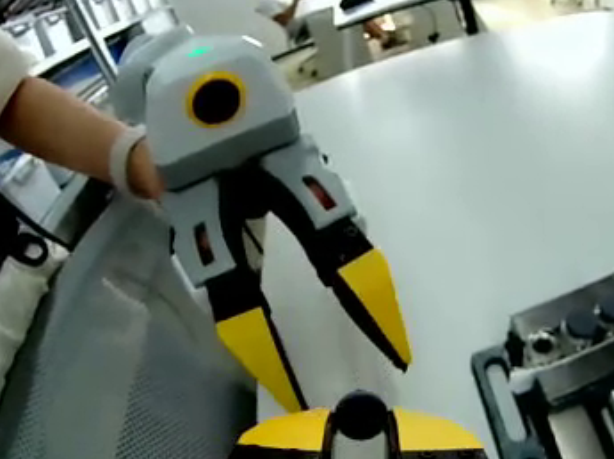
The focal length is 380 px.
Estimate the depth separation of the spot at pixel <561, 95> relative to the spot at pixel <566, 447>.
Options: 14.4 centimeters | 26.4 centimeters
26.4 centimeters
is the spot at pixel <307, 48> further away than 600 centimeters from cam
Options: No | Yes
No
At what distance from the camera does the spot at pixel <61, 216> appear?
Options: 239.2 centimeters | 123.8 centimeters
123.8 centimeters
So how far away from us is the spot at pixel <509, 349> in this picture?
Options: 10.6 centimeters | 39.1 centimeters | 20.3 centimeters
20.3 centimeters
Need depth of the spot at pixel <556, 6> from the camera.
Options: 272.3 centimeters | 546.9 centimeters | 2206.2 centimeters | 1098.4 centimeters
272.3 centimeters
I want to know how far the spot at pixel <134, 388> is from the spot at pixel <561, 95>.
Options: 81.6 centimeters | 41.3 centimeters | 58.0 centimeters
58.0 centimeters
